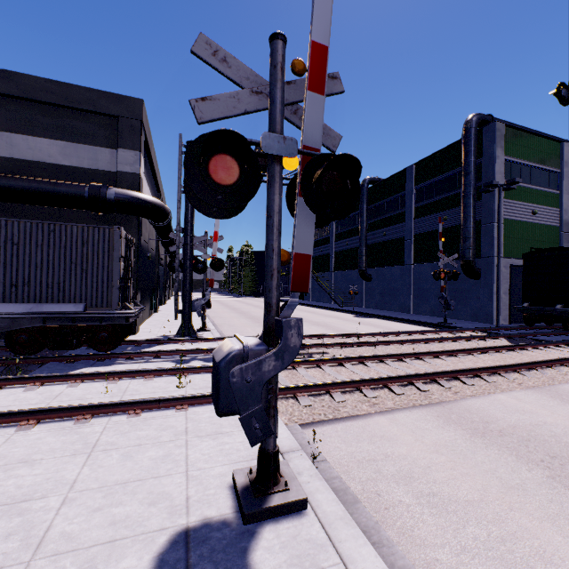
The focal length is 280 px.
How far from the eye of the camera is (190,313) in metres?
12.9

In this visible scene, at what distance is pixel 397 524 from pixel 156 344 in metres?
10.2

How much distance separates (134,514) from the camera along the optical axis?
2.90m

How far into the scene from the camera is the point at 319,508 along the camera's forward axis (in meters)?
3.00

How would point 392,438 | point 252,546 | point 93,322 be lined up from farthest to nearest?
point 93,322
point 392,438
point 252,546

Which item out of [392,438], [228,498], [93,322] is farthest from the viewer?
[93,322]

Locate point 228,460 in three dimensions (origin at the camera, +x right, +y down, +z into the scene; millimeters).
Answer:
(-750, 2369, 3838)

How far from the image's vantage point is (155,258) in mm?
23047

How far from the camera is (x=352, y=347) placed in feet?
39.5

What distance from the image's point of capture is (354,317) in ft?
84.8

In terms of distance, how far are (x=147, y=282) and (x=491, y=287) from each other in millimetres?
24226

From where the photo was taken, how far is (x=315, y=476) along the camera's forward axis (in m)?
3.51

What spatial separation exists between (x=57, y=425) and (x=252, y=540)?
13.1 feet

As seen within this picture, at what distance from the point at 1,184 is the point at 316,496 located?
14390mm

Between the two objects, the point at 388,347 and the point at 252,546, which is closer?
the point at 252,546

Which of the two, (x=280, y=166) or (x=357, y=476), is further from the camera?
(x=357, y=476)

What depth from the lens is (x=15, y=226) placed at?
8.06 metres

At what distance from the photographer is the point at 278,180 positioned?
3186 mm

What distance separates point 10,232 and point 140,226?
5640mm

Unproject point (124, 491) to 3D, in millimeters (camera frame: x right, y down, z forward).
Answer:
(-1814, 2337, 3217)

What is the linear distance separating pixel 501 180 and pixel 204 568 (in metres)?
27.1

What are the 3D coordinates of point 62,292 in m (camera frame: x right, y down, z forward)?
(-6.57, 0.25, 8.43)

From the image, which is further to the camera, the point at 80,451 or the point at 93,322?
the point at 93,322
